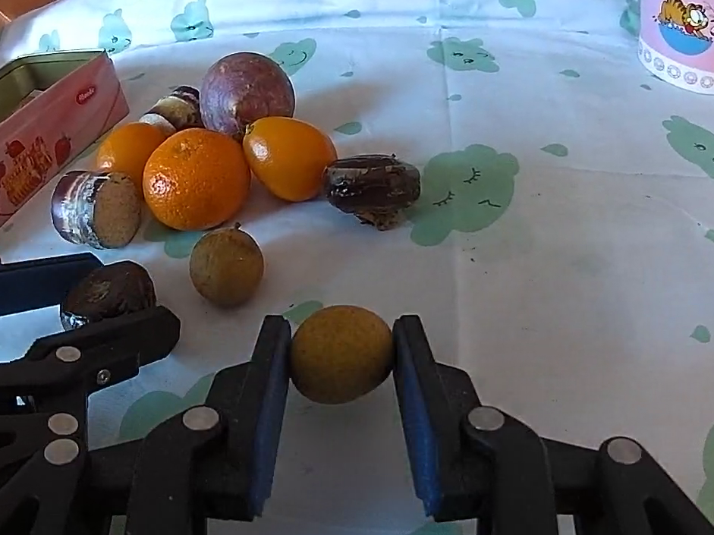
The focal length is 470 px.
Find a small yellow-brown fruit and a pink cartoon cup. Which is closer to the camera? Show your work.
Small yellow-brown fruit: at (341, 352), depth ≈ 10.4 cm
Pink cartoon cup: at (695, 32), depth ≈ 21.9 cm
Compare the depths: 10.4 < 21.9
Answer: small yellow-brown fruit
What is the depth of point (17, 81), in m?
0.33
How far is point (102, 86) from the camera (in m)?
0.27
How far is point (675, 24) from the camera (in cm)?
22.9
